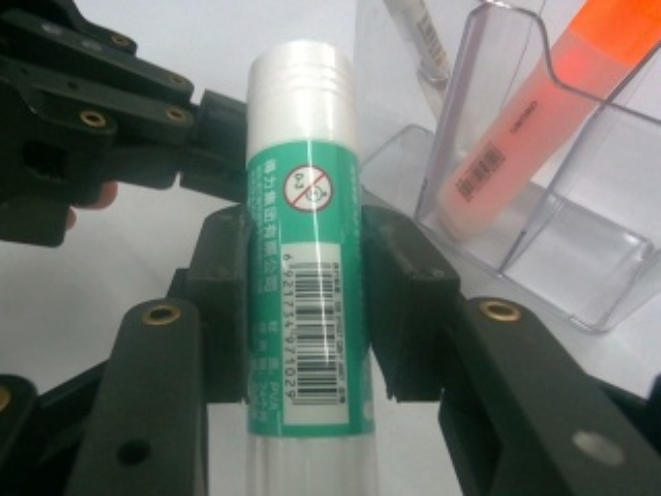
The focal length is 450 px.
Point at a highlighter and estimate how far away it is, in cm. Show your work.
Location: (614, 32)
Opposite edges: (527, 76), (579, 124)
Size in the image = √((579 − 527)² + (124 − 76)²) = 71 px
Physical size ≈ 1.9 cm
Distance = focal length × physical size / size in the image = 450 × 1.9 / 71 = 12.0 cm
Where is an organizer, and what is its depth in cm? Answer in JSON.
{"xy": [600, 234], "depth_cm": 13.9}
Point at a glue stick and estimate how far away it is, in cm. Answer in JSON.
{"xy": [310, 397], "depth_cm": 7.4}
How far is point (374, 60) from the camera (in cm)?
16.0
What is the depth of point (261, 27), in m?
0.315
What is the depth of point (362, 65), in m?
0.166
